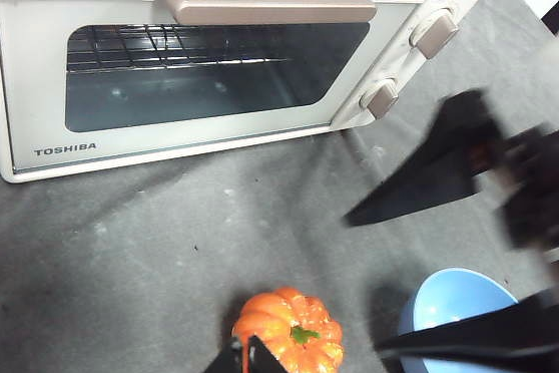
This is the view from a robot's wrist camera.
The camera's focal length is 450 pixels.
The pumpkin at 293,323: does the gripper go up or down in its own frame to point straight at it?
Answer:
down
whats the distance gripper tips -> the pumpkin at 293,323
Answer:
~209 mm
